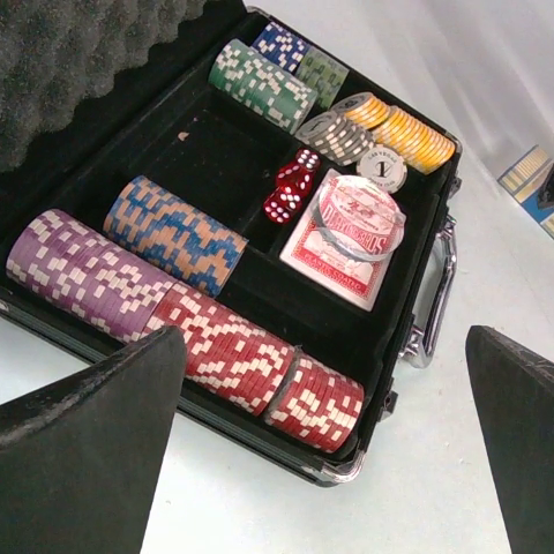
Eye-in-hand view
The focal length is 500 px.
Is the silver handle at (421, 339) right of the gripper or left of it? right
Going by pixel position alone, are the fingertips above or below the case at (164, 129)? below
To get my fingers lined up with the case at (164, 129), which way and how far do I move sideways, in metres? left 0.099 metres
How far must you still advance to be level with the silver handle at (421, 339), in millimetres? 83 millimetres
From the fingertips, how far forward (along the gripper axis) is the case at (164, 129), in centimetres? 18.5 centimetres
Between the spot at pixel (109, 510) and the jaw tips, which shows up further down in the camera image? the spot at pixel (109, 510)
